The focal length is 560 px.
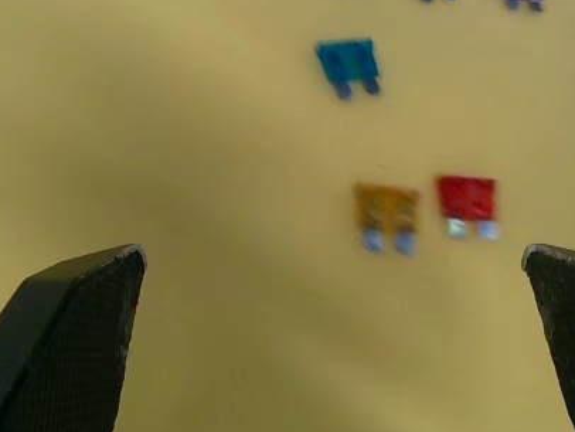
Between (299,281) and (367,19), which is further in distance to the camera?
(367,19)

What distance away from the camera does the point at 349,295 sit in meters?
0.145

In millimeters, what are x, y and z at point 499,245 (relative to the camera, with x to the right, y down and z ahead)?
(61, 9, 161)

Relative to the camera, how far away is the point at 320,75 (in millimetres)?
173

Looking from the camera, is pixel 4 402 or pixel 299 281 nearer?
pixel 4 402

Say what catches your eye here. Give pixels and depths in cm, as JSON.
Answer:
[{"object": "fuses", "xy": [364, 61], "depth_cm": 17.5}]

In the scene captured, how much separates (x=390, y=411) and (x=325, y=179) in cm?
6.5

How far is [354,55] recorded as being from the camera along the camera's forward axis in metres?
0.175

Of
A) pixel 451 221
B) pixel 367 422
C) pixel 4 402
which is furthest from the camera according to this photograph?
pixel 451 221

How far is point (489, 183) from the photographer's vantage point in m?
0.169

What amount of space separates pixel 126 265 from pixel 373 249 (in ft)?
0.255

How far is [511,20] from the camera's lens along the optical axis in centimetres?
20.2

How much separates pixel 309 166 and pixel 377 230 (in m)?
0.026

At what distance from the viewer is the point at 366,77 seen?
175 millimetres

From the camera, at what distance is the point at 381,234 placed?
0.154 meters

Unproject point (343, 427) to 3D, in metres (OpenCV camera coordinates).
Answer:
(0.012, 0.047, 0.123)

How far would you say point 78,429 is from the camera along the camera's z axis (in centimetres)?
7.2
